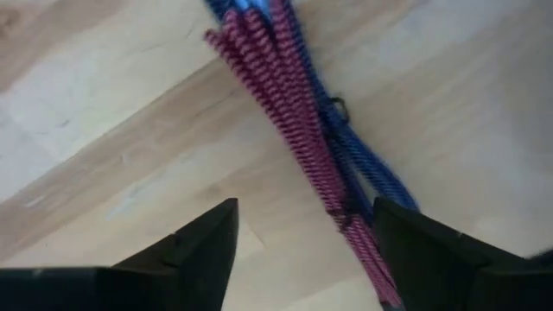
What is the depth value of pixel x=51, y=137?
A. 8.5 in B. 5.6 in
B
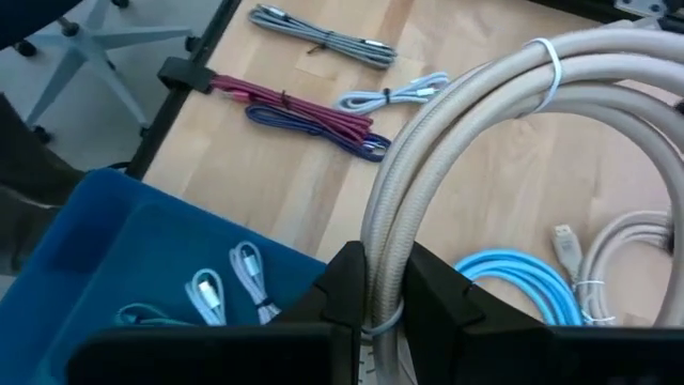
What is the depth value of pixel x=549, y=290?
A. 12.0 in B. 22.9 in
A
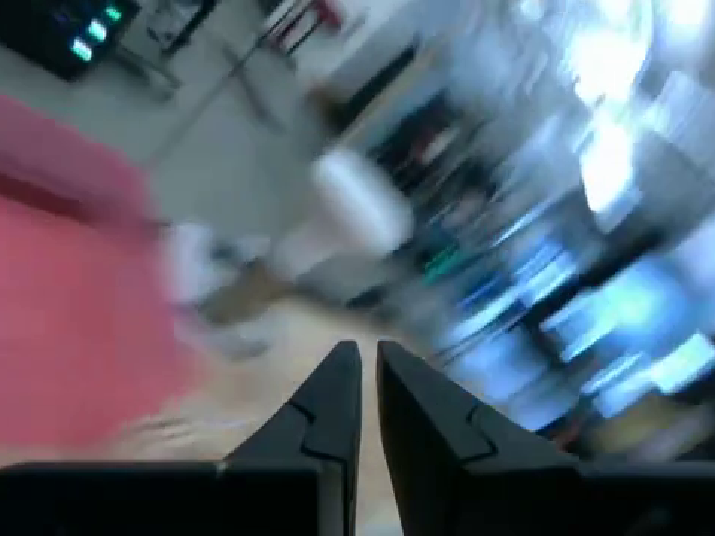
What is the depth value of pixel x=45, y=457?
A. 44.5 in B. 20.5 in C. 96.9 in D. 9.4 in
D
